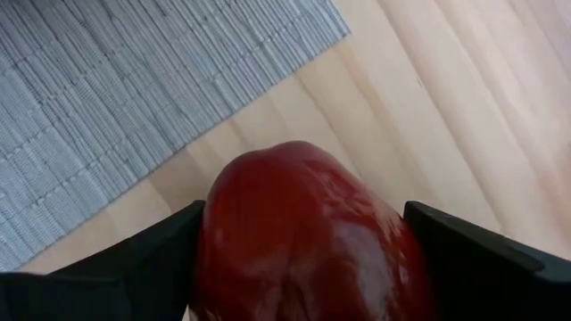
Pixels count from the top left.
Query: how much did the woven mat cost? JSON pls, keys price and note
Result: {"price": null, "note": "can't tell the price from a photo"}
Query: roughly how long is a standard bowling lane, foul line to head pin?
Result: About 18 m (60 ft)
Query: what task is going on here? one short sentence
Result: The gripper seems to be holding or picking up a round item over a table.
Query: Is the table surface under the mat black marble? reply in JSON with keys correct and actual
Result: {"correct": false, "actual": "light wood-look surface with visible grain"}
